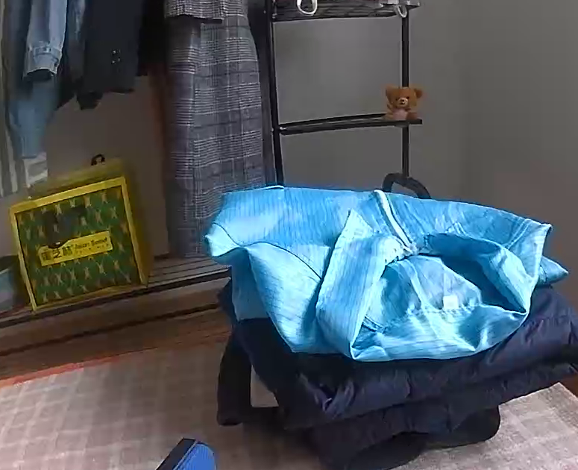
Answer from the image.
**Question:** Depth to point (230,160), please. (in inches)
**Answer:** 39.1 in

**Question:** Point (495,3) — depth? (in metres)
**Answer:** 1.223 m

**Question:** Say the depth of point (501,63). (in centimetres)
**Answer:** 125.4 cm

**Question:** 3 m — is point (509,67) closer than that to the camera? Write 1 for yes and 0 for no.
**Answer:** 1

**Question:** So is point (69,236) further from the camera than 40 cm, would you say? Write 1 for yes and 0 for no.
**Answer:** 1

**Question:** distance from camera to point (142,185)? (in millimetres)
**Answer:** 1275 mm

